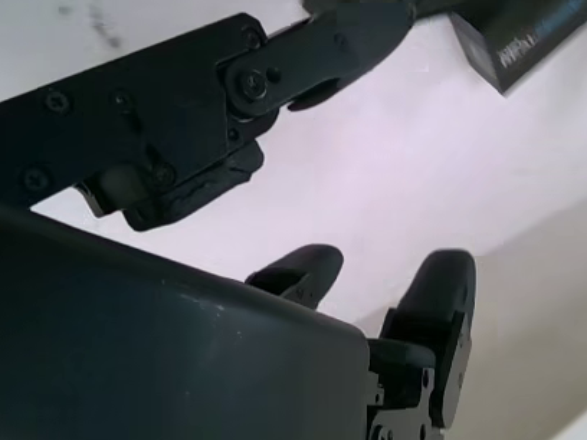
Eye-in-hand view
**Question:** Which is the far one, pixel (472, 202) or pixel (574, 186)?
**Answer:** pixel (574, 186)

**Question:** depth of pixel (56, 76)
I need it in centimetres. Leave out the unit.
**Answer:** 26.8

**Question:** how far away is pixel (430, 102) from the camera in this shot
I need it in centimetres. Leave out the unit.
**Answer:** 45.1

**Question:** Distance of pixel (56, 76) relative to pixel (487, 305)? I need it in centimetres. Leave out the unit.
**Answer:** 109.5

